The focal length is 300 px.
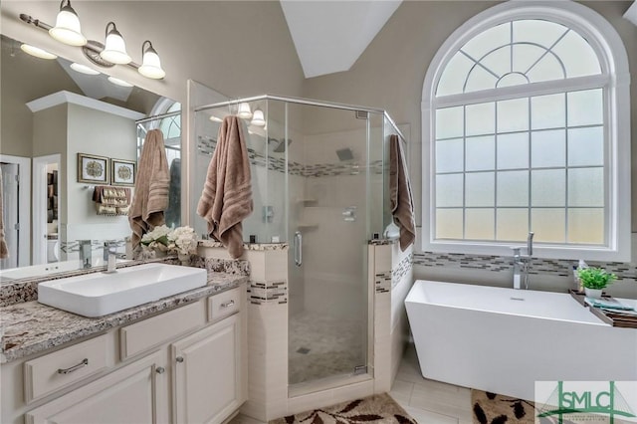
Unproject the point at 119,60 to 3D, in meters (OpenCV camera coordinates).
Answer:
(-1.09, -0.83, 1.65)

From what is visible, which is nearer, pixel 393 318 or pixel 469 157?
pixel 393 318

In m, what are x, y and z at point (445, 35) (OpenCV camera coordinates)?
(1.24, -1.73, 2.93)

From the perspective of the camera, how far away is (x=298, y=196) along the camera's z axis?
7.64ft

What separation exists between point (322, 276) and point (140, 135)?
1.66m

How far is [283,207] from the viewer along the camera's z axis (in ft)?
7.04

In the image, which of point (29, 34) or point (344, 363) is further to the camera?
point (344, 363)

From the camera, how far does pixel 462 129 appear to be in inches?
118

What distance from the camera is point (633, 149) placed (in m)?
2.40

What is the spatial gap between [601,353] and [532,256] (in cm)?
96

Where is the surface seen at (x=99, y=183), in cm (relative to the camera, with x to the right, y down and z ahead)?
(-120, -15, 163)

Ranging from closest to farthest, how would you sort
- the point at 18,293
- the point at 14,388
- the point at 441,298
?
the point at 14,388 → the point at 18,293 → the point at 441,298

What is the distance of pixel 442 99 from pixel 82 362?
3301 millimetres

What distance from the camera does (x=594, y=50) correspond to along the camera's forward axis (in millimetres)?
2570

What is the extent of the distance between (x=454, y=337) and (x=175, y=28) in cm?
292

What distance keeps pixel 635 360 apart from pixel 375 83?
2954 millimetres

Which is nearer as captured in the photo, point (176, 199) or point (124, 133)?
point (124, 133)

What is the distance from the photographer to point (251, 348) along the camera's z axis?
6.05 ft

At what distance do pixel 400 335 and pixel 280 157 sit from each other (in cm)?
180

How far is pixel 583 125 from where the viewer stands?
263 cm

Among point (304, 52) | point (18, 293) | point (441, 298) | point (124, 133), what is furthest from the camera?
point (304, 52)

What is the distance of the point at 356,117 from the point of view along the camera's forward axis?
2.33 meters

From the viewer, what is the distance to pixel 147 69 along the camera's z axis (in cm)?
180
